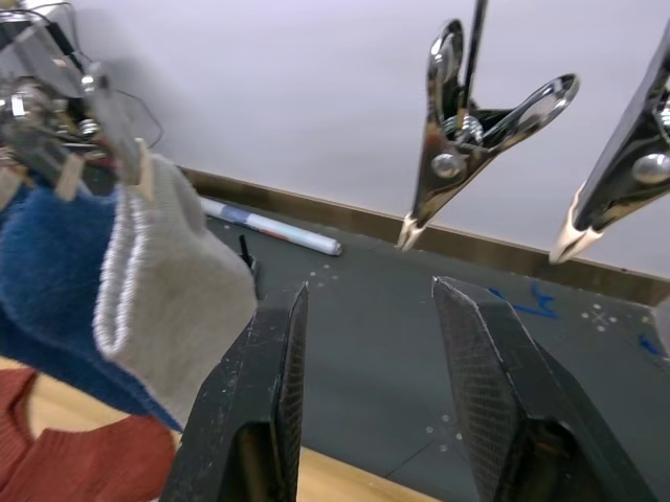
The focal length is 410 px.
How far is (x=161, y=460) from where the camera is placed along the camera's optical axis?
253 millimetres

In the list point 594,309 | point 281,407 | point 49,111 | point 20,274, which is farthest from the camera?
point 594,309

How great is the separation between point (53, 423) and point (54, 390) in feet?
0.085

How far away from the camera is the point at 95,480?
248 mm

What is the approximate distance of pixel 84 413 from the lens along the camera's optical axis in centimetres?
28.1

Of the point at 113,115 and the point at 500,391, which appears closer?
the point at 500,391

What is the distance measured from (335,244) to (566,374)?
1.081m

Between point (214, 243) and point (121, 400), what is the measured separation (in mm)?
87

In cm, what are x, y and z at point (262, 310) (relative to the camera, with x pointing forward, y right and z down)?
(7.8, -1.4, 1.2)

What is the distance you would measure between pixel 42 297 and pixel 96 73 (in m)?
0.091

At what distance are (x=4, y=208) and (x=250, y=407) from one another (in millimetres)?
144

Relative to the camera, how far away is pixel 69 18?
92.5 centimetres

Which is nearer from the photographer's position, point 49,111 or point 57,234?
point 49,111

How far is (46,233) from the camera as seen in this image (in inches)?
6.01

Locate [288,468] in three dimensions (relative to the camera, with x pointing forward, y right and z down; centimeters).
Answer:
(6.4, -0.7, 3.4)

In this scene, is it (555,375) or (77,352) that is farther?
(77,352)

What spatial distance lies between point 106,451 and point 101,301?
17.9cm

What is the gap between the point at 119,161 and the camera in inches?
5.21

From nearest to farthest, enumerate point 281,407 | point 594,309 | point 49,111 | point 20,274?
1. point 281,407
2. point 49,111
3. point 20,274
4. point 594,309

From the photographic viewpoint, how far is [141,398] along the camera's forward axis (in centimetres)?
18.6

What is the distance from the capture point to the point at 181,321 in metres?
0.172

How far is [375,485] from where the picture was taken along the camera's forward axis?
0.800 feet

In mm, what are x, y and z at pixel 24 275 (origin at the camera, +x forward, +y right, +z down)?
(151, -116, 10)
